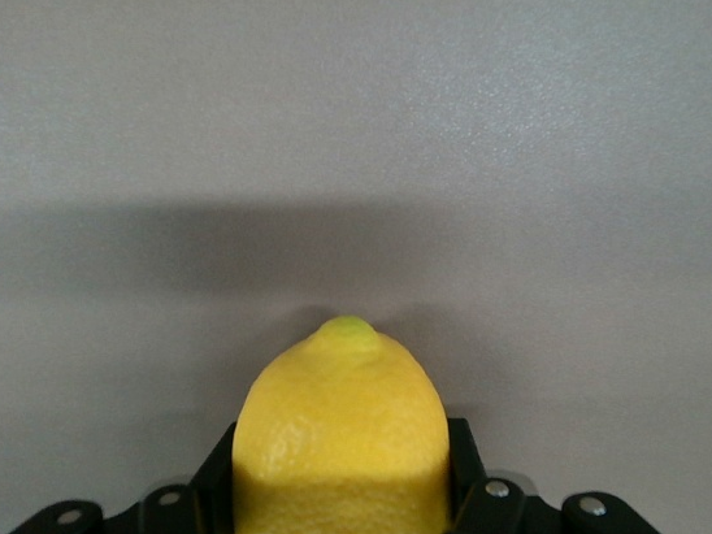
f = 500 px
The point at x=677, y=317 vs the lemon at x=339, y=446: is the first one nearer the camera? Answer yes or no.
no
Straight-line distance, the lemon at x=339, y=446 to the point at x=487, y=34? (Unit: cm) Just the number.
12.1
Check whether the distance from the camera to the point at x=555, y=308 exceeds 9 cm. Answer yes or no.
yes
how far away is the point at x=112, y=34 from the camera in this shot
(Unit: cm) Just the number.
15.1
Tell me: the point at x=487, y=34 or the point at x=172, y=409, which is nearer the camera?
point at x=487, y=34
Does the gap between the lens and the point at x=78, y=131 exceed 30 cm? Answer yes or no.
no
